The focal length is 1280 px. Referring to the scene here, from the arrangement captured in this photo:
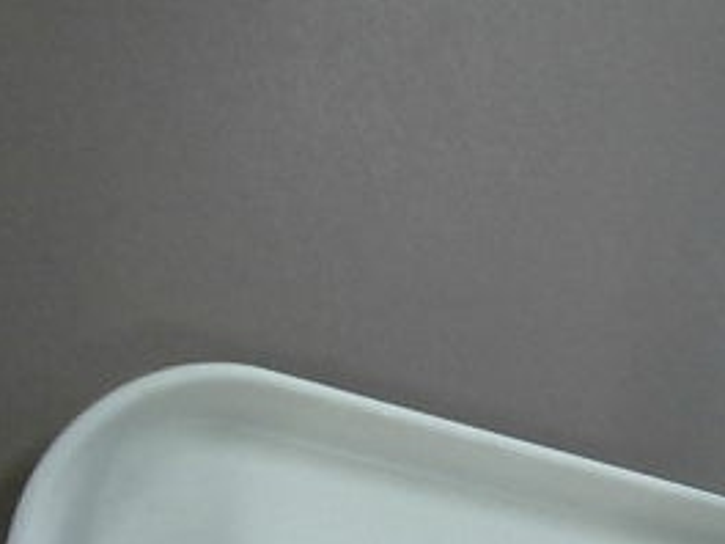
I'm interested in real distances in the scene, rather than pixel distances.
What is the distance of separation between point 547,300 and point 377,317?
41 mm

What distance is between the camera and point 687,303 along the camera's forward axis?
286 millimetres

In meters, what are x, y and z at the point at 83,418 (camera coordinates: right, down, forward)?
(-0.045, 0.024, 0.210)

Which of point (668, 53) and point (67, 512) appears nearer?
point (67, 512)

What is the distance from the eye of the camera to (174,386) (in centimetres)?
21.9

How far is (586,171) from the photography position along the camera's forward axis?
281 millimetres

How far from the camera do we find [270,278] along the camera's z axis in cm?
24.4

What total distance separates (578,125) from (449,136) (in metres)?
0.034

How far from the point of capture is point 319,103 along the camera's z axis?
10.08 inches

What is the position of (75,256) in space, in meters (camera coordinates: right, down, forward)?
(-0.050, -0.002, 0.229)

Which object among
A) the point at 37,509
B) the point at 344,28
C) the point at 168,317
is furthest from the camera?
the point at 344,28

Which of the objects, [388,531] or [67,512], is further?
[388,531]

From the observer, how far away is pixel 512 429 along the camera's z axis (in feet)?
0.855

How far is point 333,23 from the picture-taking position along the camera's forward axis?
0.856 feet

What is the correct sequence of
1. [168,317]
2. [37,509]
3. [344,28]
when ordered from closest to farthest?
[37,509]
[168,317]
[344,28]

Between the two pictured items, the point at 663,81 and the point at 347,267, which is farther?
the point at 663,81

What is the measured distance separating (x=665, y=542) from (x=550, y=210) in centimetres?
7.6

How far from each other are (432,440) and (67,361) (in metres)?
0.068

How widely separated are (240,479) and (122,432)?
0.025 meters

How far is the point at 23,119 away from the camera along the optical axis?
23.0 centimetres

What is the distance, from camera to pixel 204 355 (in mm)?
235

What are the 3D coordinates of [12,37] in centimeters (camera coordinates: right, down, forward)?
(-6.0, -4.0, 23.2)

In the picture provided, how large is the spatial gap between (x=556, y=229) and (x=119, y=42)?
9.7 centimetres
